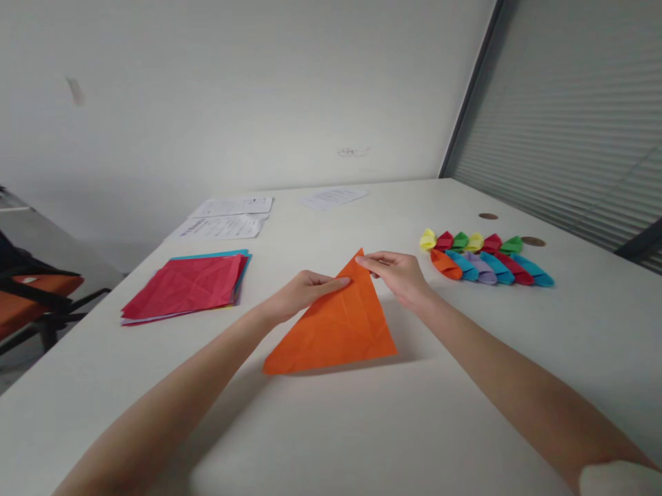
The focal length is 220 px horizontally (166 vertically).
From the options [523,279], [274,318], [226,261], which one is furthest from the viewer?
[226,261]

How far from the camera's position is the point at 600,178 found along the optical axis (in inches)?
21.94

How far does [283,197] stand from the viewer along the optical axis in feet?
2.999

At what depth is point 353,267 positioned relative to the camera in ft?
1.043

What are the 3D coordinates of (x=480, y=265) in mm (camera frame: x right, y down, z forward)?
(332, 51, 471)

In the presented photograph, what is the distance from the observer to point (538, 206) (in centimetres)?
71.5

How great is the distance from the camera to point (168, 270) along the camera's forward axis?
530mm

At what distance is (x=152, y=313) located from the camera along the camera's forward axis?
1.419 ft

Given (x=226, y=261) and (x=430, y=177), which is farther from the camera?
(x=430, y=177)

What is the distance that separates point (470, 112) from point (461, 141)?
0.433 ft

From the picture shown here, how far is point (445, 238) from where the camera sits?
22.24 inches

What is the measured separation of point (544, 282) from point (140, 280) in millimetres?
861

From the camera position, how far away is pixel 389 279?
28.7 cm

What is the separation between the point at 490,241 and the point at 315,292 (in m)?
0.509

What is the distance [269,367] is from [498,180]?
1059mm

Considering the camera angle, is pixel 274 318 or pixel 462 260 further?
pixel 462 260

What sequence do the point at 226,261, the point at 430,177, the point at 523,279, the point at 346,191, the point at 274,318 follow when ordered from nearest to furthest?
the point at 274,318, the point at 523,279, the point at 226,261, the point at 346,191, the point at 430,177

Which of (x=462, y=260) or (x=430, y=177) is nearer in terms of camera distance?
(x=462, y=260)

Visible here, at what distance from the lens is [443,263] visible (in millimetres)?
492

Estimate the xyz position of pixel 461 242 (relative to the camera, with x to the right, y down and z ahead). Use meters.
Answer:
(0.338, -0.020, 0.551)

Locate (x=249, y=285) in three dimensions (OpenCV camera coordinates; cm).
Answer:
(-18.1, 11.1, 49.0)

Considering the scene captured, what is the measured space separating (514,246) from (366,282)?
45.7 cm

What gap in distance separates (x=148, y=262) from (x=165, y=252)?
0.056m
